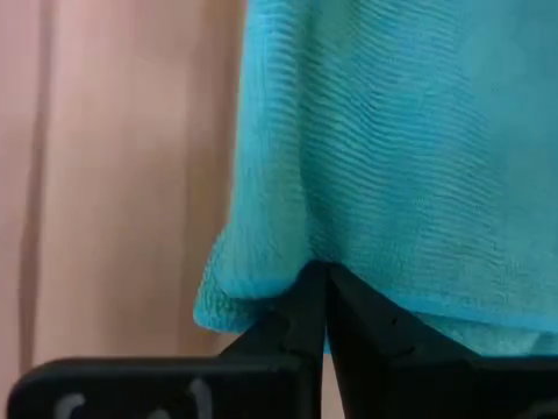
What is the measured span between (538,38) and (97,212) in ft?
0.460

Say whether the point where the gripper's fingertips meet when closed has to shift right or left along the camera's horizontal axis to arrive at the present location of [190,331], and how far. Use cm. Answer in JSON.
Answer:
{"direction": "left", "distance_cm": 3.5}

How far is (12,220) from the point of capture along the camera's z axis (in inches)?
3.17

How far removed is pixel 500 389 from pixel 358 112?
0.263 feet

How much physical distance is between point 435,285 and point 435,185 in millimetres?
30

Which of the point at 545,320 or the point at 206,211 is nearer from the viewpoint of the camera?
the point at 206,211

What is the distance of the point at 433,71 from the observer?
0.355 feet

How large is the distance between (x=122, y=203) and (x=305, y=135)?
47 mm

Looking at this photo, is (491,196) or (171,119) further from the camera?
(491,196)

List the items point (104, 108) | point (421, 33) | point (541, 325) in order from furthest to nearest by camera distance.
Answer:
point (541, 325) > point (421, 33) > point (104, 108)

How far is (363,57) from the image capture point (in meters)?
0.102

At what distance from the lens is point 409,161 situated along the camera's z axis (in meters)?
0.108

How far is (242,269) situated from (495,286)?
0.086m

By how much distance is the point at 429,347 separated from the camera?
59 millimetres

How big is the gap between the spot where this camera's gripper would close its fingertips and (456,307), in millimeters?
44

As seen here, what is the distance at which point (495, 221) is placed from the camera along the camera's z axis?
11.9 centimetres

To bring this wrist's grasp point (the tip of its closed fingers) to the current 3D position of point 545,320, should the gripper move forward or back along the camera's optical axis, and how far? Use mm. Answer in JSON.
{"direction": "forward", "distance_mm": 21}

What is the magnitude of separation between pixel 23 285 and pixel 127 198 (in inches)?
1.13

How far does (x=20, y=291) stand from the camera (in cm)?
8.2

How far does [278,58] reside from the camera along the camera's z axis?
0.288 ft

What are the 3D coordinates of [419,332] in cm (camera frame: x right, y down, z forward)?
(2.4, 2.1, 6.4)

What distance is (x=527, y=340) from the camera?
0.129 metres

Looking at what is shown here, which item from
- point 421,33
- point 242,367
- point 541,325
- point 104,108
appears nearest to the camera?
point 242,367

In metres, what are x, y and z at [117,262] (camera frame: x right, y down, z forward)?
(-0.036, 0.012, 0.085)

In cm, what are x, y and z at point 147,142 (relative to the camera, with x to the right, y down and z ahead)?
(-3.0, -1.5, 8.6)

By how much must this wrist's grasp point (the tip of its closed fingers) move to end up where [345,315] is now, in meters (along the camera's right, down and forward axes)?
(0.001, 0.002, -0.031)

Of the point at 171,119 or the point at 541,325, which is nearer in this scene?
the point at 171,119
